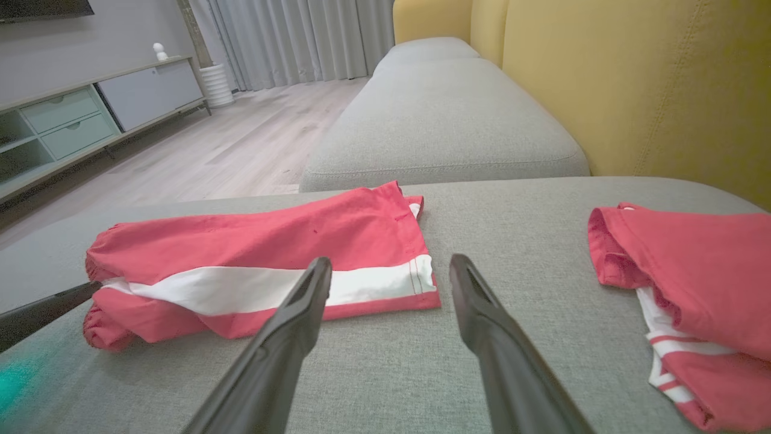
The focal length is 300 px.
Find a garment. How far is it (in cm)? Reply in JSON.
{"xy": [196, 273], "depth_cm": 20.6}
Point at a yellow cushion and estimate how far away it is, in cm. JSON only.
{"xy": [646, 70], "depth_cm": 41.2}
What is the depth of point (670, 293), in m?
0.17
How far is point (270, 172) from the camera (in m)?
1.46
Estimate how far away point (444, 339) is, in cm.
20.1
